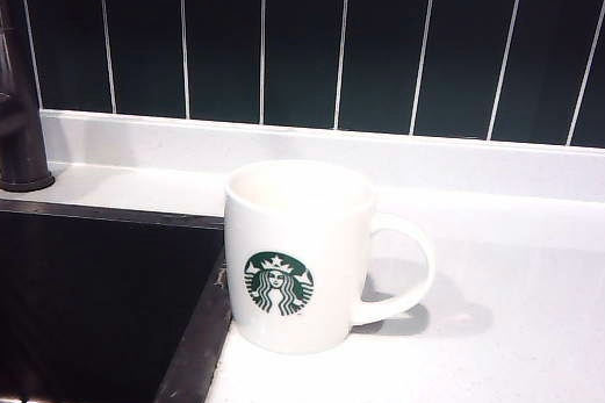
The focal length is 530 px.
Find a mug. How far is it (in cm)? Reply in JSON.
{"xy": [302, 222], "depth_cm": 26.3}
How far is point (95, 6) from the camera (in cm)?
51.4
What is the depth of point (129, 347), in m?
0.487
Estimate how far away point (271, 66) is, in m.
0.523
